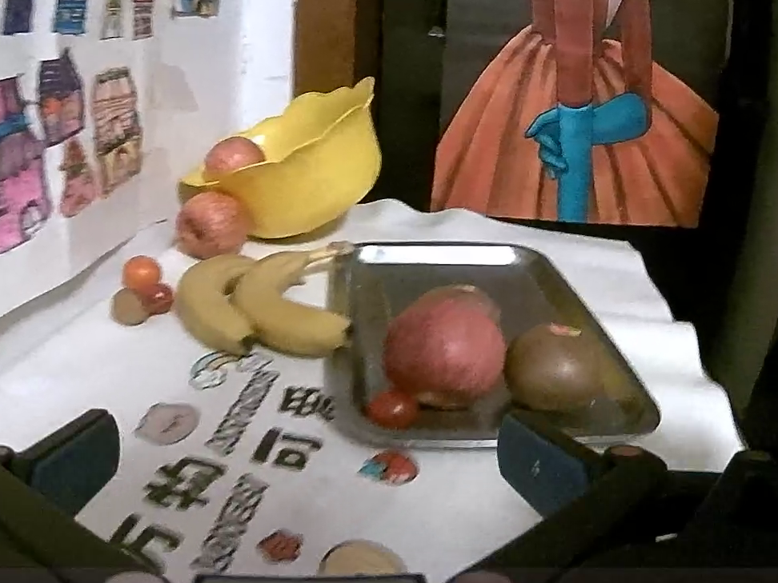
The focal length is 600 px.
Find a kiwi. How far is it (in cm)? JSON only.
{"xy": [559, 366], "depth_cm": 32.1}
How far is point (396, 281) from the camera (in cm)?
52.7
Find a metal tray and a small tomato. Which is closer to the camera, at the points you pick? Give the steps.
Metal tray: pixel (553, 281), depth ≈ 49.8 cm
Small tomato: pixel (391, 409), depth ≈ 32.1 cm
Comparison: 32.1 < 49.8
Answer: small tomato
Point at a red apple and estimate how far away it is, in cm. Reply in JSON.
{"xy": [446, 359], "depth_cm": 31.6}
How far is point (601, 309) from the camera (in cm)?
48.5
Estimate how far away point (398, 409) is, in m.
0.321
